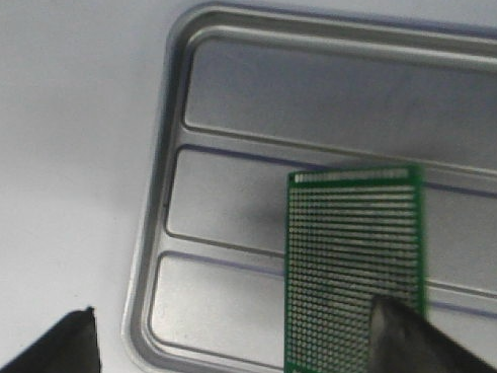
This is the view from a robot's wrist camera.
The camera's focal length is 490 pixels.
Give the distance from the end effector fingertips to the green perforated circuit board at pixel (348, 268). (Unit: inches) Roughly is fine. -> 3 in.
